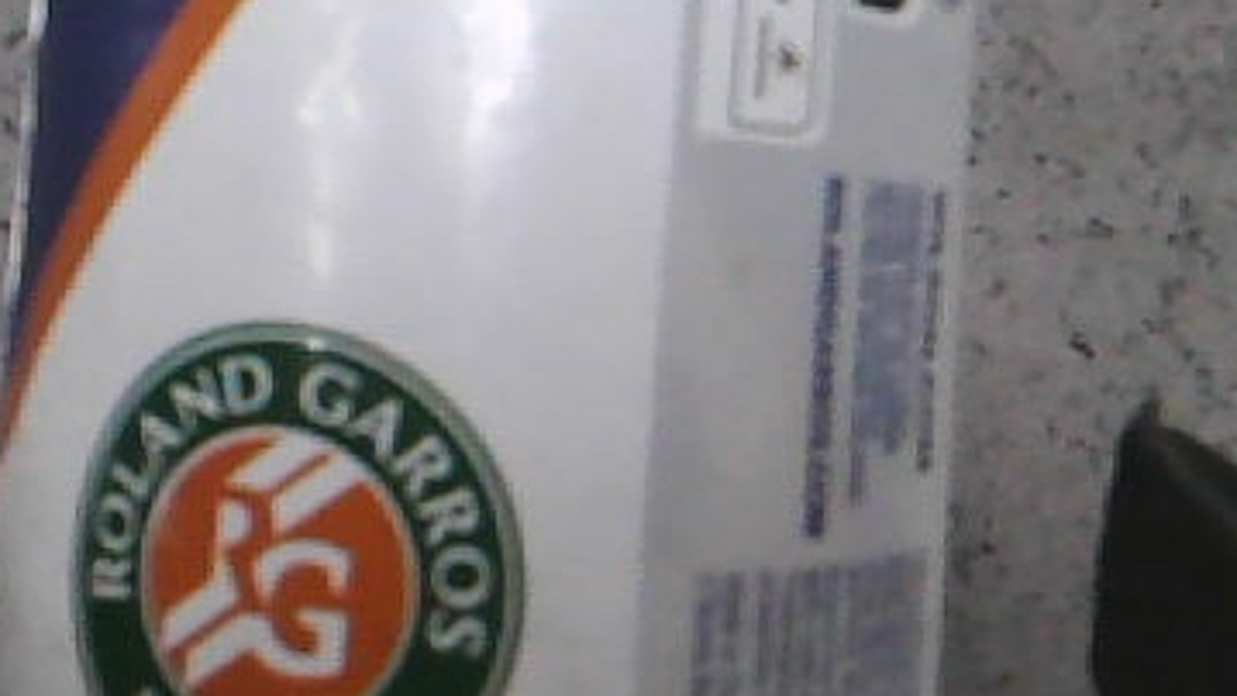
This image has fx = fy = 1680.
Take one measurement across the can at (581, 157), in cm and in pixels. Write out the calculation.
True size ≈ 5.3 cm
Edge pixels: (33, 124), (958, 180)
Apparent size = sqrt((958 - 33)^2 + (180 - 124)^2) = 927 px
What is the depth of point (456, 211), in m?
0.084
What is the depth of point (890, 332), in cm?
9.5
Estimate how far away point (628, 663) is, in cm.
8.5
